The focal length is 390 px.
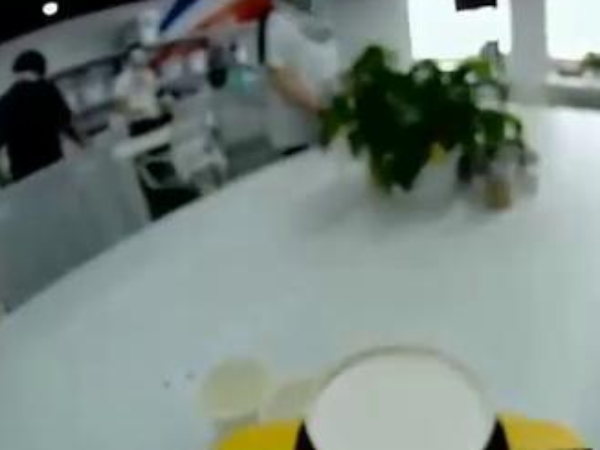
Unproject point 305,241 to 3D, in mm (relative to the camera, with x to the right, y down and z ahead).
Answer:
(10, 30, 727)

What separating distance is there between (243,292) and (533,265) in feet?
1.47

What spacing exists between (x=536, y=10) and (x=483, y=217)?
4.73m

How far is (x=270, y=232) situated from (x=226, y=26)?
4.89 m

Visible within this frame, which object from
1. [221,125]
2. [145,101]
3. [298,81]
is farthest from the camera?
[145,101]

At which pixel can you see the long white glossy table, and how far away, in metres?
(316,263), 0.642 metres

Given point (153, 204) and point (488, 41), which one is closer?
point (488, 41)

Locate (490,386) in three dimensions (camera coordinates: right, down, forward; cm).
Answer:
(18.7, 16.4, 33.6)

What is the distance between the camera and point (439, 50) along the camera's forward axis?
15.335 ft

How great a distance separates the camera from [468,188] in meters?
0.80

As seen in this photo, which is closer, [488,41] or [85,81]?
[488,41]

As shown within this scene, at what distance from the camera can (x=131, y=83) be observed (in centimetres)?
348.5

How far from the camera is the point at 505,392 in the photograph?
1.064 feet

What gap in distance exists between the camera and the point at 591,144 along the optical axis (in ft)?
3.19

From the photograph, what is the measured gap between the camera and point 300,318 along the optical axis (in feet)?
1.70

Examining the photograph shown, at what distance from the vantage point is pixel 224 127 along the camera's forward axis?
2595 mm

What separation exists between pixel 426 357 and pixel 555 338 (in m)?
0.36

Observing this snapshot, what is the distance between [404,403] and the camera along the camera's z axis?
9.8cm
